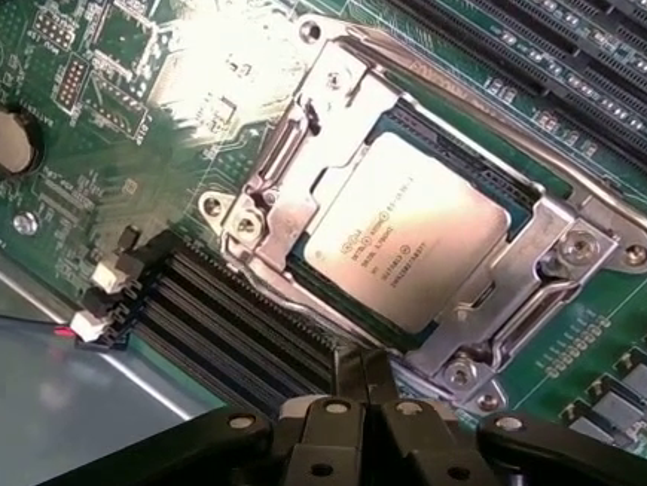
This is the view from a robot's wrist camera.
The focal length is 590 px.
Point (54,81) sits 16.8 cm from the camera.
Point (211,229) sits 17.1 cm from the camera.
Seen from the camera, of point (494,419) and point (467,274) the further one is point (467,274).
